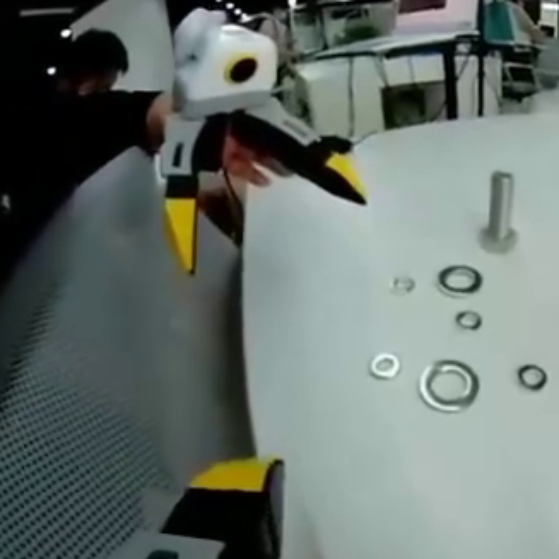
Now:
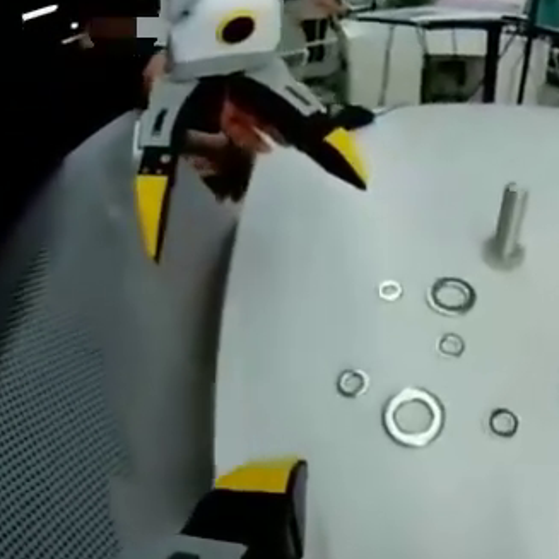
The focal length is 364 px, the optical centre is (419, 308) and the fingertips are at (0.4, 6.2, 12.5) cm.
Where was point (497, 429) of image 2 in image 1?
[527, 384]
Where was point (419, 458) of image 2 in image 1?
[460, 420]
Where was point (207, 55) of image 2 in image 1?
[217, 94]
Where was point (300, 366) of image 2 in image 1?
[330, 361]
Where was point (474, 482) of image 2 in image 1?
[516, 433]
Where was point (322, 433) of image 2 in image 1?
[363, 414]
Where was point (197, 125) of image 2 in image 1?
[205, 160]
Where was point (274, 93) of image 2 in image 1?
[274, 127]
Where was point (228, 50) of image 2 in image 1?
[235, 89]
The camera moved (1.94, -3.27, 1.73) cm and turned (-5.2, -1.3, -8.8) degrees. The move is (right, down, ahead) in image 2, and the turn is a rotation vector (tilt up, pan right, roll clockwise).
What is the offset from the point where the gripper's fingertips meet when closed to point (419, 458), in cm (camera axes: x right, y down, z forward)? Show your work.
In image 1: (460, 420)
Lens distortion: too large to triangulate
Estimated depth ~ 18.3 cm
Right of the camera ~ 0.0 cm
Down from the camera ~ 8.1 cm
Offset = (right, down, depth) - fingertips = (0.0, 8.1, 18.3) - (0.4, 6.2, 12.5) = (-0.4, 1.9, 5.8) cm
Between the fingers? no
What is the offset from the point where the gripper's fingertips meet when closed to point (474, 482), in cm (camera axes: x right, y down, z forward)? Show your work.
In image 1: (516, 433)
Lens distortion: too large to triangulate
Estimated depth ~ 17.5 cm
Right of the camera ~ 2.9 cm
Down from the camera ~ 9.2 cm
Offset = (right, down, depth) - fingertips = (2.9, 9.2, 17.5) - (0.4, 6.2, 12.5) = (2.5, 3.0, 5.0) cm
Between the fingers? no
